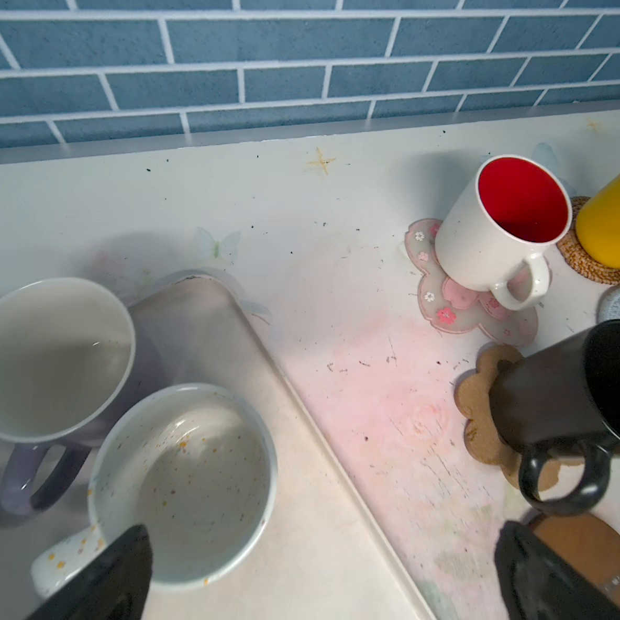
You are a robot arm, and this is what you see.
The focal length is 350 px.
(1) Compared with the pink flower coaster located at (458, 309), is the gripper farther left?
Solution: yes
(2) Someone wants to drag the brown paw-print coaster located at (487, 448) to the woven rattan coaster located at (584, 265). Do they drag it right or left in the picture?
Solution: right
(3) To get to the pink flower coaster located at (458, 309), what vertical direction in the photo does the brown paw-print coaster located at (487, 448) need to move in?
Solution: up
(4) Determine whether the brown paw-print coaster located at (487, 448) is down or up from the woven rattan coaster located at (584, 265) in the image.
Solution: down
